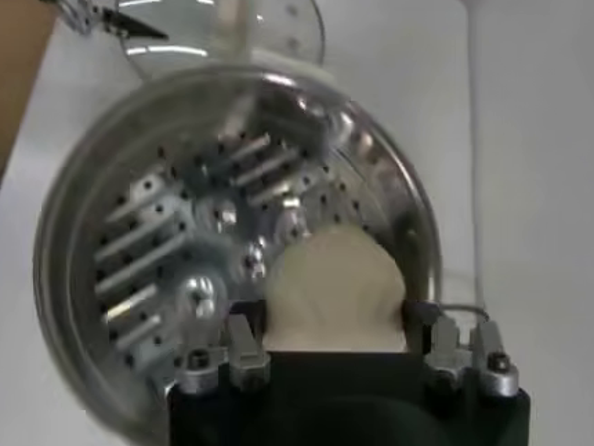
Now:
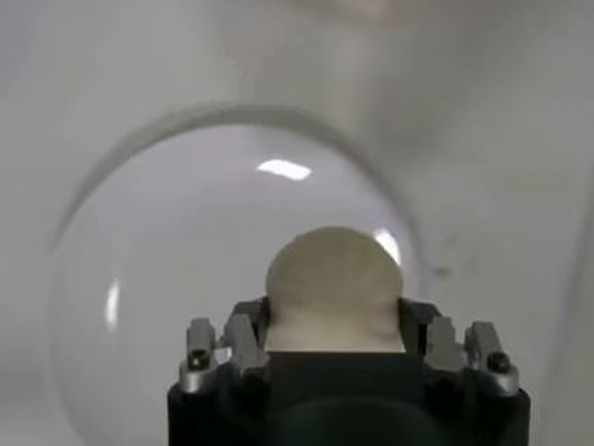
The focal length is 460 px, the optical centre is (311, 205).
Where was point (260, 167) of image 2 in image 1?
out of view
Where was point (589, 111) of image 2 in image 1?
hidden
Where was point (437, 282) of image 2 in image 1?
out of view
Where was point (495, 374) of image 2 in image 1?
on the gripper
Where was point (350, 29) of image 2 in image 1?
hidden
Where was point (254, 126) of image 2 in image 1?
out of view
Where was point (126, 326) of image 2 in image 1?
out of view
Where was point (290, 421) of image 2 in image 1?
on the gripper
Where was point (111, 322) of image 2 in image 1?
out of view
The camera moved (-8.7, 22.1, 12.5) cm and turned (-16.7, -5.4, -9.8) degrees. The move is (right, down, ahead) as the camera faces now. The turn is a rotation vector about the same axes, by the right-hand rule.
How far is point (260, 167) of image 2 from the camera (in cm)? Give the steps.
Match in image 1: out of view, so can't triangulate
Depth: about 39.4 cm
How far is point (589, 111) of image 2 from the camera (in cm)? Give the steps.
Match in image 1: hidden, so can't triangulate
Depth: about 48.1 cm
